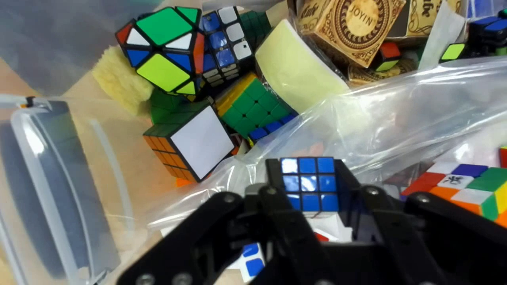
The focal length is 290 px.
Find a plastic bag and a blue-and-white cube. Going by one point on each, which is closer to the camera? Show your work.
Plastic bag: at (386, 127), depth ~ 25.8 cm
Blue-and-white cube: at (309, 174), depth ~ 15.3 cm
Compare the depths: 15.3 < 25.8
Closer to the camera: blue-and-white cube
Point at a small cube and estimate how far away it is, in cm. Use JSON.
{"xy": [388, 56], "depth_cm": 24.0}
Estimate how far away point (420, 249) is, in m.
0.085
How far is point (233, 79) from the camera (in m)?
0.341
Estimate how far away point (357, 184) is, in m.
0.136
